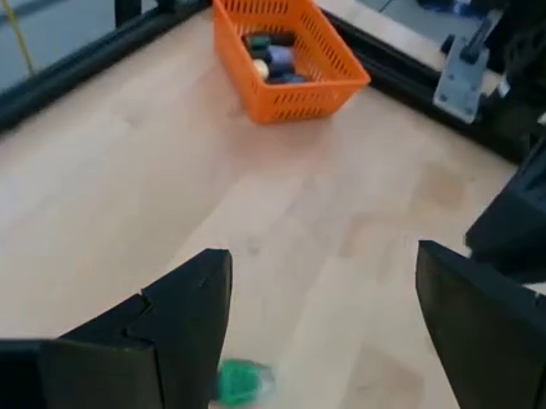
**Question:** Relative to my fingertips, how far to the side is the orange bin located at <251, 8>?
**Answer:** Something like 4.7cm left.

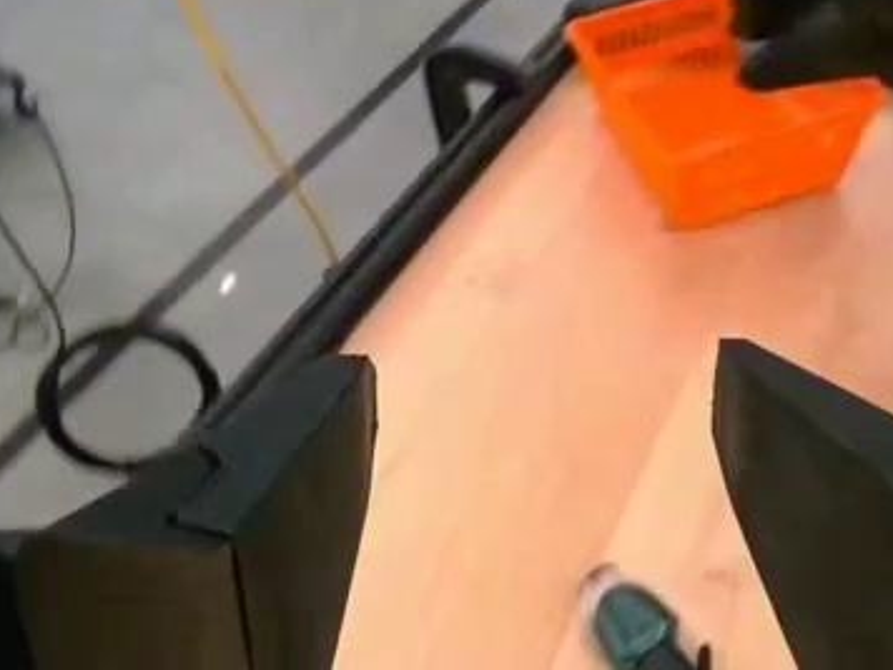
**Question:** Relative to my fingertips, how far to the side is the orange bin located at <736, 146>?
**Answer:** Something like 11.1cm right.

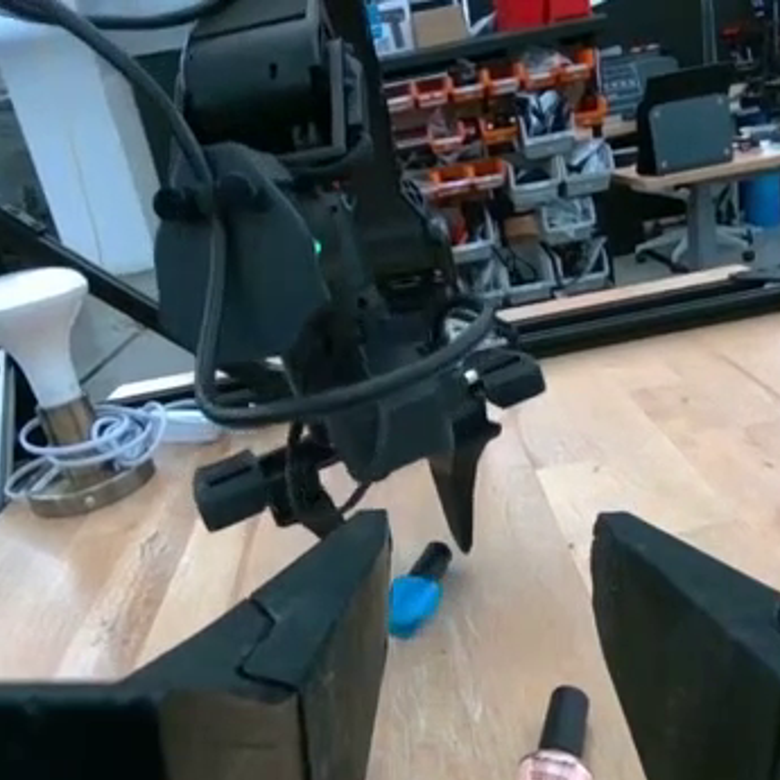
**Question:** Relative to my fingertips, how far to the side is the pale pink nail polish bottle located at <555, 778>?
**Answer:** Something like 3.7cm right.

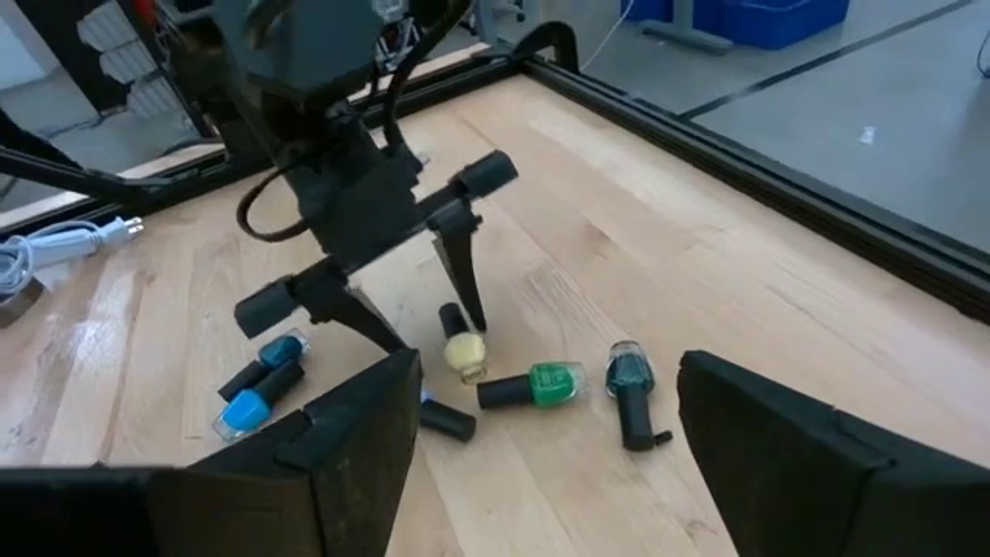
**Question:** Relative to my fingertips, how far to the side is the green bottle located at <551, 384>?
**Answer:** Something like 1.9cm right.

